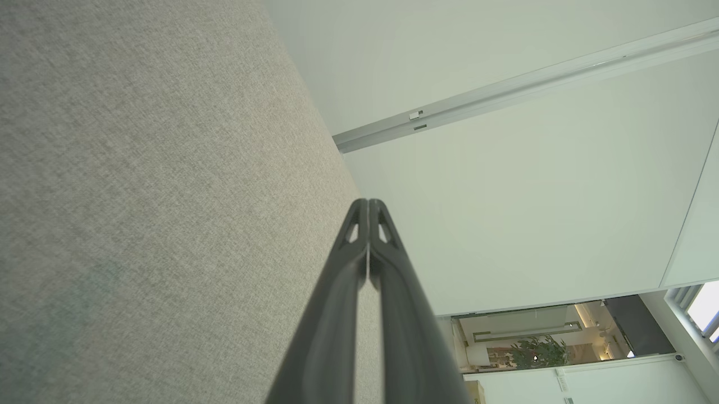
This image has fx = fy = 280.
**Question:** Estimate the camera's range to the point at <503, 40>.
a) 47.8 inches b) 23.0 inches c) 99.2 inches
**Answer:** b

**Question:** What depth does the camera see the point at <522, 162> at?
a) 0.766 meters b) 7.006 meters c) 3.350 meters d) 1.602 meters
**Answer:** a

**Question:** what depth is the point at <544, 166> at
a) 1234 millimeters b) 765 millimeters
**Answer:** b

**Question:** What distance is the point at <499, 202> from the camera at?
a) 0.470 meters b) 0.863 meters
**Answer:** b

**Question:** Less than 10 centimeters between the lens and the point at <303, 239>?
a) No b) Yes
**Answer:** a

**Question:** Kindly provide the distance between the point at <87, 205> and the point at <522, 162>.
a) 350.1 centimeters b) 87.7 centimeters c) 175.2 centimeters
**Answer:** b

